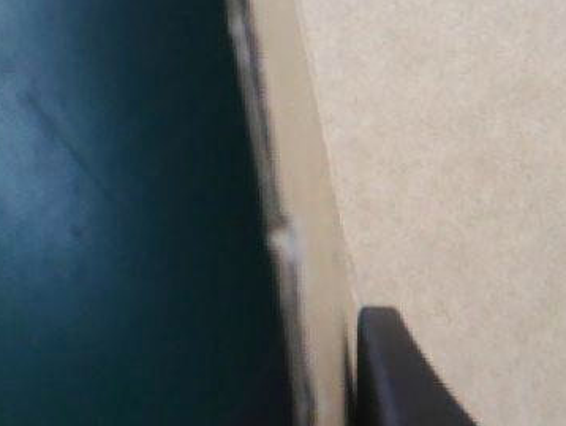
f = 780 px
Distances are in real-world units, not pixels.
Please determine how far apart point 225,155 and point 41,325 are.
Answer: 6.1 cm
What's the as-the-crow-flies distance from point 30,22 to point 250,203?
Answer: 7.1 cm
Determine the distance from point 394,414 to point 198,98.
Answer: 13.8 cm
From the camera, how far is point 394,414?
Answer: 8.6 cm
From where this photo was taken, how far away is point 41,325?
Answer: 19.6 cm
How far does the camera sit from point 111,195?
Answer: 20.3 cm
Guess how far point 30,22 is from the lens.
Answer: 19.7 cm
